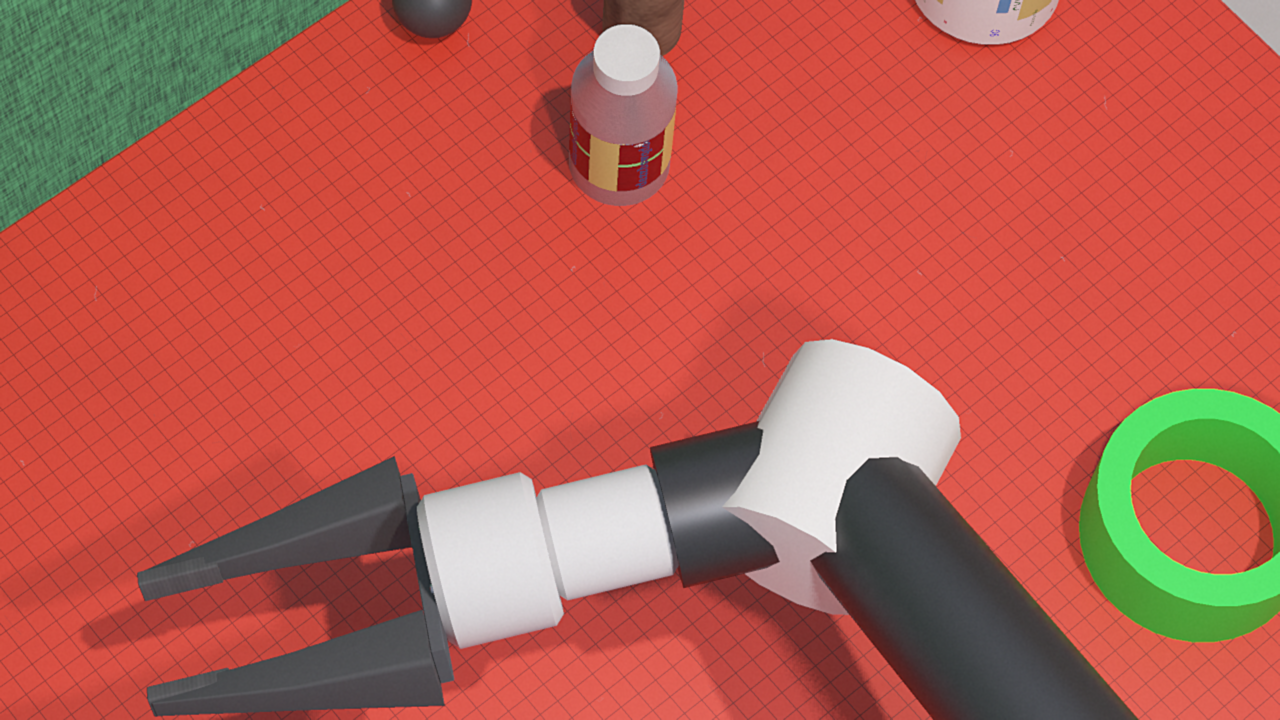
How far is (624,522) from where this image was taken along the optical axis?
1.17 metres

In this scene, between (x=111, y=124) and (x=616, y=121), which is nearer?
(x=616, y=121)

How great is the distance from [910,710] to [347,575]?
26.2cm

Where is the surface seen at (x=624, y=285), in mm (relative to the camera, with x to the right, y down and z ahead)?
(-7, -36, 1396)

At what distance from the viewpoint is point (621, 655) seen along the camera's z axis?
131.7 centimetres

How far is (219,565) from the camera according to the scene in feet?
3.96

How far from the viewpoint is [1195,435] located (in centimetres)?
134.3

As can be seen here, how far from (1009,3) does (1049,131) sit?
0.223 feet

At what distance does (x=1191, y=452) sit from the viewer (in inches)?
53.56

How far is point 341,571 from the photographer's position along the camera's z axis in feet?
4.36

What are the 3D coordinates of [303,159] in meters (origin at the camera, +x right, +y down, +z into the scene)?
(-0.164, -0.097, 1.418)

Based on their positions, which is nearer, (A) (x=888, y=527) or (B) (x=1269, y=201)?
(A) (x=888, y=527)

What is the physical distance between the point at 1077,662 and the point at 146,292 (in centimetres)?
51.8

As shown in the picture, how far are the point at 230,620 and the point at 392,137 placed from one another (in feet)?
0.85

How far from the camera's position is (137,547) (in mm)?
1329

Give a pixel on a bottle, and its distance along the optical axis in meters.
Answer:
(622,118), 1.345 meters

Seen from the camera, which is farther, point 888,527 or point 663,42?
point 663,42

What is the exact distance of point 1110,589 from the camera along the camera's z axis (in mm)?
1328
